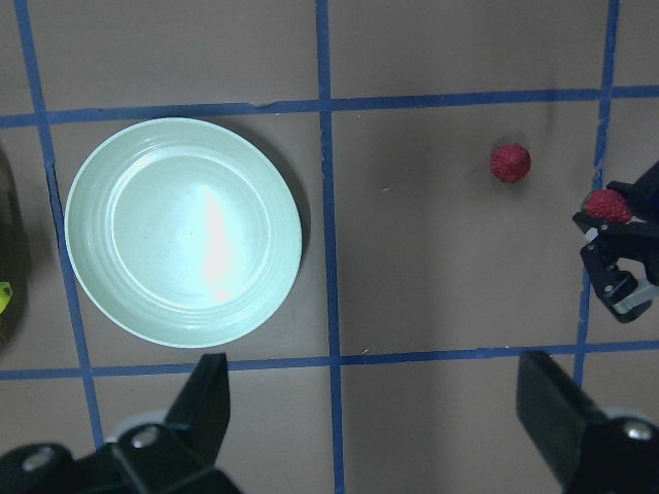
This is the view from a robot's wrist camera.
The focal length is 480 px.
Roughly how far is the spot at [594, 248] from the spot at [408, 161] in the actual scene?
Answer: about 167 millimetres
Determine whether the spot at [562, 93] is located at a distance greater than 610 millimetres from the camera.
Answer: no
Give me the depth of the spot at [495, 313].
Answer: about 463 millimetres
